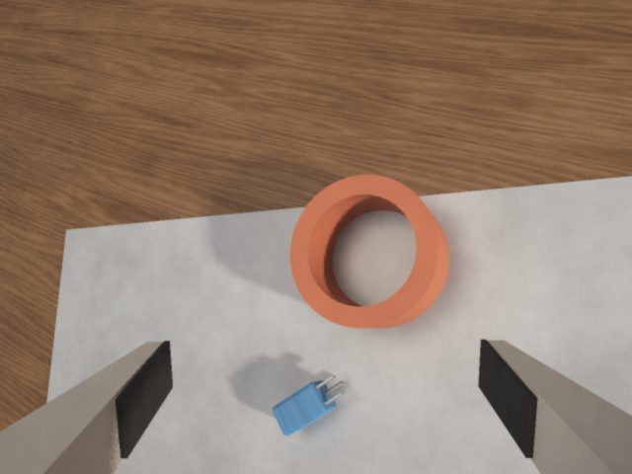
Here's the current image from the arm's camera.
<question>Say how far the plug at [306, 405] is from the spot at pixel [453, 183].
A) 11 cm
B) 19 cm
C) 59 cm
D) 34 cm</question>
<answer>B</answer>
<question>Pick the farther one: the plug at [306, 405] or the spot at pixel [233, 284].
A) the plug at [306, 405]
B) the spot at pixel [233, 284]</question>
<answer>B</answer>
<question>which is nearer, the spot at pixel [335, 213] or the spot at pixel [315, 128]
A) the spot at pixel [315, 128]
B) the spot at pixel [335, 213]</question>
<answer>B</answer>
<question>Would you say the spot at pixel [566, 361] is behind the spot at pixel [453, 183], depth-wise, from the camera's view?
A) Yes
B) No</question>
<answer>B</answer>
